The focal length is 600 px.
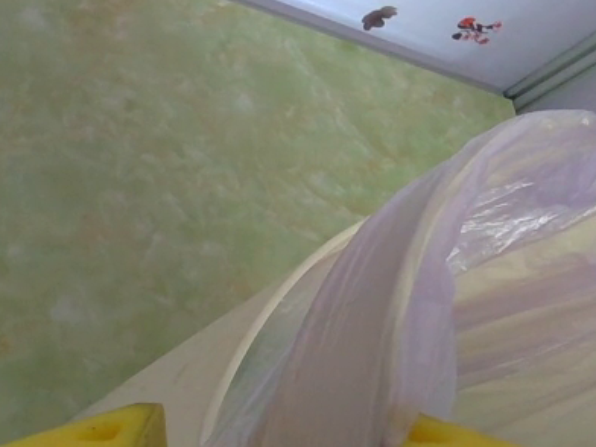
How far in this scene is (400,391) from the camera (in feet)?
0.28

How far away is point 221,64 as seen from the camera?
524 mm

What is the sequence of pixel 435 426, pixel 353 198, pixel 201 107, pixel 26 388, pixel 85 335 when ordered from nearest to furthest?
pixel 435 426 → pixel 26 388 → pixel 85 335 → pixel 201 107 → pixel 353 198

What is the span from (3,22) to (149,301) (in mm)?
224

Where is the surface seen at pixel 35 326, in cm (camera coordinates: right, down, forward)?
(-15.5, 6.1, 34.3)

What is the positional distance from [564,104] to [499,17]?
0.20 m

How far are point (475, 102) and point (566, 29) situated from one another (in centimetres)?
14.2

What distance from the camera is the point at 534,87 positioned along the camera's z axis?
2.837 feet

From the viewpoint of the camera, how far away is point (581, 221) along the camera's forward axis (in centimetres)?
19.0

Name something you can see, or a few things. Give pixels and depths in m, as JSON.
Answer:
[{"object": "liner", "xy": [332, 377], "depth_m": 0.092}]

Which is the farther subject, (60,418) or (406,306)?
(60,418)

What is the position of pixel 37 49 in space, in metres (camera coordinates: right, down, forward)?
(-0.188, -0.125, 0.413)

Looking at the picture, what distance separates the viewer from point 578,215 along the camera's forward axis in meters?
0.19

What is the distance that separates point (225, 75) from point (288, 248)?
164 millimetres

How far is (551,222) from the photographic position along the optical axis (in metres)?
0.18

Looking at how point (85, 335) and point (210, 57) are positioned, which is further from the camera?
point (210, 57)

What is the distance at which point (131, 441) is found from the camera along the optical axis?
0.07 metres

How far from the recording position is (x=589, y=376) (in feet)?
0.75
